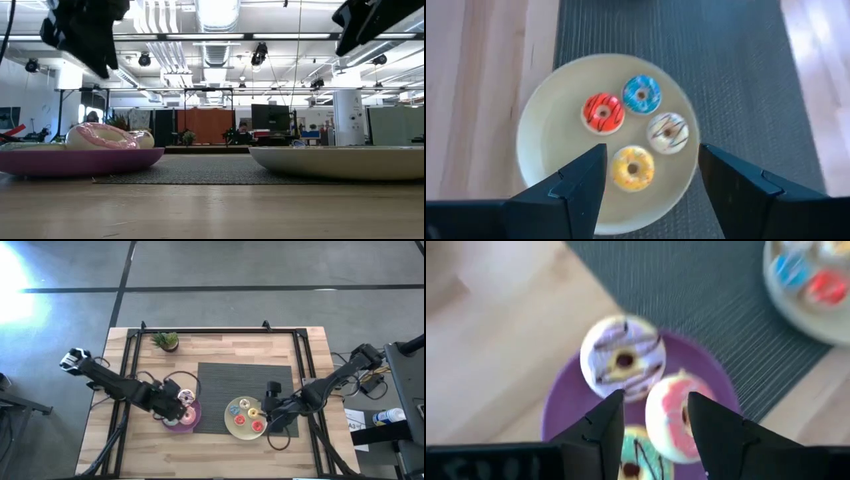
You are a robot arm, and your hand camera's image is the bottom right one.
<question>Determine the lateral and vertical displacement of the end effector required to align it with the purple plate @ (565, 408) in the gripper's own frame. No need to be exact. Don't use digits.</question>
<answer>left: eight centimetres, down: six centimetres</answer>
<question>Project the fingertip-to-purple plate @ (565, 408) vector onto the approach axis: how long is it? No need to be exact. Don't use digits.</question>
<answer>eight centimetres</answer>
